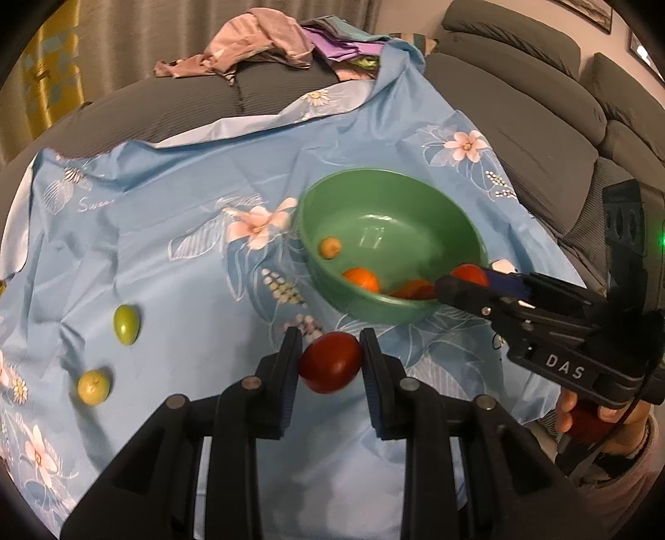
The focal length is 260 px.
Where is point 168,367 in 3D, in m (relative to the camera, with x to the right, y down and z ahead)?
(-0.169, 0.098, 0.207)

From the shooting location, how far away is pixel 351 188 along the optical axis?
1.055ft

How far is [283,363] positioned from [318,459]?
0.480ft

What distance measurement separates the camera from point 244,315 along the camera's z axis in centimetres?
25.8

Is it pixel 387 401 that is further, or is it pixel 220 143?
pixel 220 143

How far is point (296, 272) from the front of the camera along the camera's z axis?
0.965 ft

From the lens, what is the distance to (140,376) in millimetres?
193

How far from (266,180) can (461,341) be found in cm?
37.5

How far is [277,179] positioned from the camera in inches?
15.92

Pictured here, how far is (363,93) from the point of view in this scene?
1.700 ft

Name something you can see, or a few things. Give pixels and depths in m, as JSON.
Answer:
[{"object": "blue flowered cloth", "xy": [187, 291], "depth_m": 0.265}, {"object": "green fruit", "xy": [127, 324], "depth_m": 0.201}, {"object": "red tomato", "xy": [331, 368], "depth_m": 0.098}]

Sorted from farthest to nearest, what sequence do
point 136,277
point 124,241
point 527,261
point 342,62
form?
point 342,62, point 527,261, point 124,241, point 136,277

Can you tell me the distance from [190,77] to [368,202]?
1.641ft

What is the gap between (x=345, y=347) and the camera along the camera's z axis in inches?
4.10

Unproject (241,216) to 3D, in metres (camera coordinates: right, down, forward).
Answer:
(-0.117, -0.070, 0.303)

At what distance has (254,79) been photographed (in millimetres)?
448

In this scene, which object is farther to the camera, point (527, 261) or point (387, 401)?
point (527, 261)

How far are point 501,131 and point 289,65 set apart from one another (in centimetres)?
59.3
